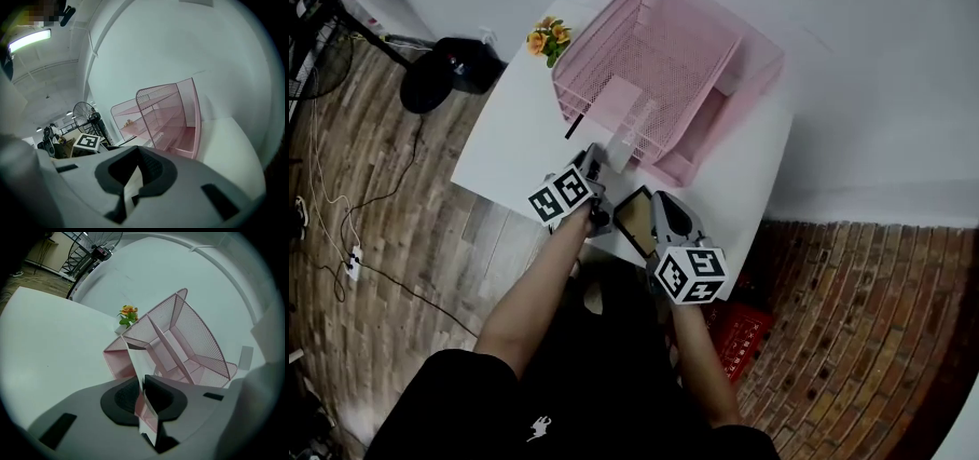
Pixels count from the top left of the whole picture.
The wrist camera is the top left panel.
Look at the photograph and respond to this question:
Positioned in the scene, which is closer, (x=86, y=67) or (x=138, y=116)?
(x=138, y=116)

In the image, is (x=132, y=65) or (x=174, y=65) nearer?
(x=174, y=65)

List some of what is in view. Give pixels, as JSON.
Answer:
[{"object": "pink mesh desk organizer", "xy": [178, 116]}]

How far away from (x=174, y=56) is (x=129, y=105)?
0.42 m

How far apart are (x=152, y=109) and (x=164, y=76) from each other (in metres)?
0.36

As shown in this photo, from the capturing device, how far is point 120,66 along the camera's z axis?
0.61m

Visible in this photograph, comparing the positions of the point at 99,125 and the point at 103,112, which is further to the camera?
the point at 103,112

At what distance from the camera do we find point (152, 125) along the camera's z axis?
0.559 ft

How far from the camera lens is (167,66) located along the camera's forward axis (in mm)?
371

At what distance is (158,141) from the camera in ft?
0.60

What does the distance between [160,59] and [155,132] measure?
478 millimetres

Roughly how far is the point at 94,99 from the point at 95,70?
815mm

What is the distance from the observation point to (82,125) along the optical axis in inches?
83.38

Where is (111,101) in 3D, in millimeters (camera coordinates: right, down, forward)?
(-443, -194, 982)

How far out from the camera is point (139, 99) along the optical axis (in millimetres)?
151

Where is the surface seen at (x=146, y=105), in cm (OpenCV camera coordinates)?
(1.6, -2.2, 16.4)

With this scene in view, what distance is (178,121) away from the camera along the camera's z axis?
290 millimetres

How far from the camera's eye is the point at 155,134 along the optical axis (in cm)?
17.5
